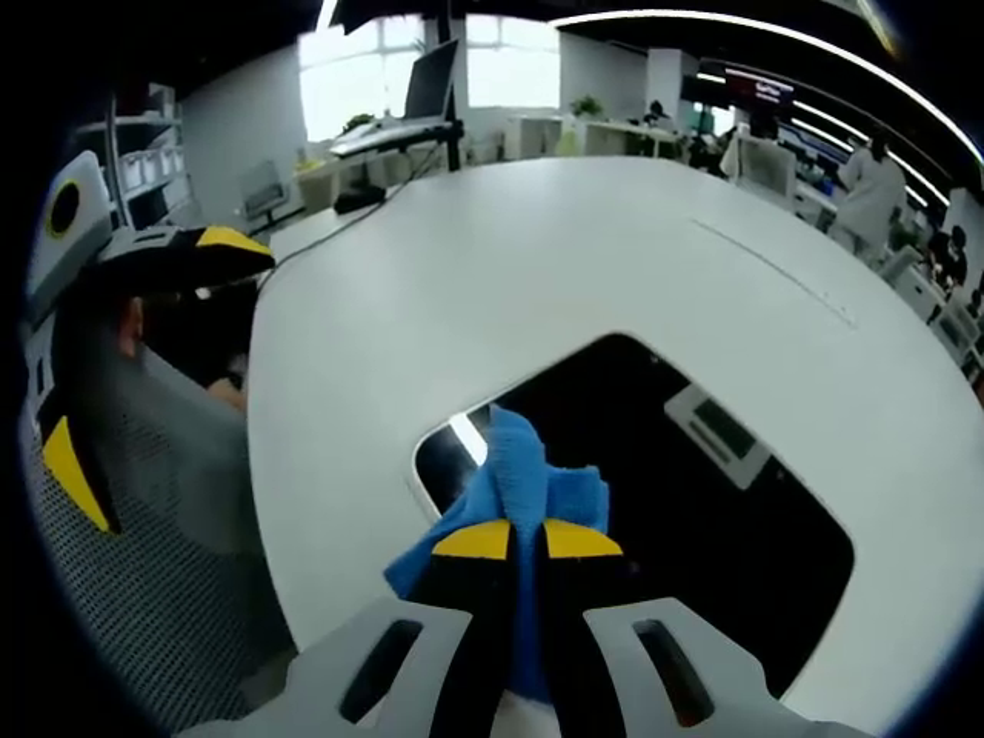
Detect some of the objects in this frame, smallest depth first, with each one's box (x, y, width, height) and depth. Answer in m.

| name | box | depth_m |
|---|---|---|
| black glass scale | [415, 335, 438, 361] | 0.122 |
| green potted plant | [570, 95, 34, 23] | 3.045 |

